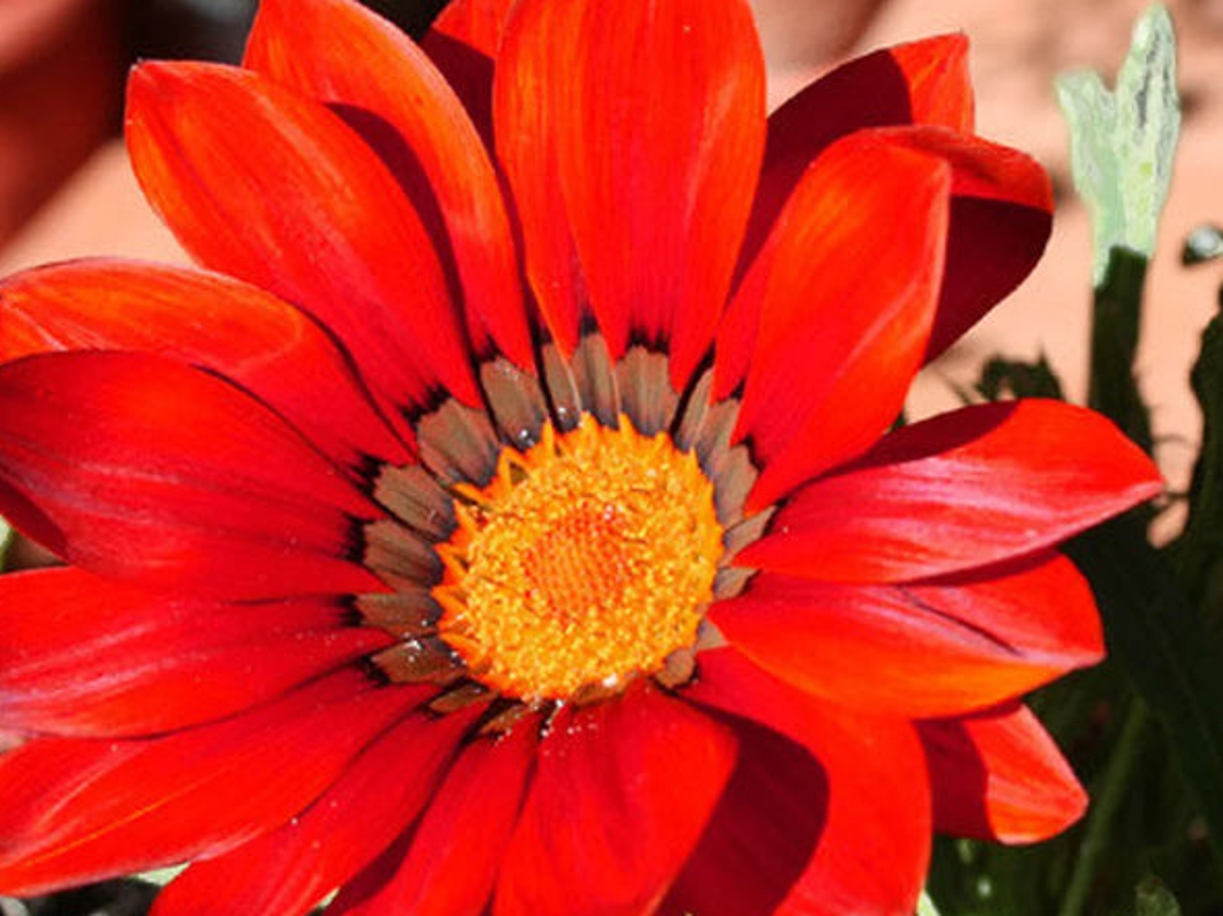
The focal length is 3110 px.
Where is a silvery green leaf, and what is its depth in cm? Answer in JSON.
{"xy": [1126, 139], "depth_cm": 20.6}
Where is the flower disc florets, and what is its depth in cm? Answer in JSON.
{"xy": [579, 562], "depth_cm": 20.7}
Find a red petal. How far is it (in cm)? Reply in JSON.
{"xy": [108, 653], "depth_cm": 17.8}
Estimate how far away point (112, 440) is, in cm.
18.0
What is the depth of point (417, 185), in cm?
19.1
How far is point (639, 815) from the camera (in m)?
0.165
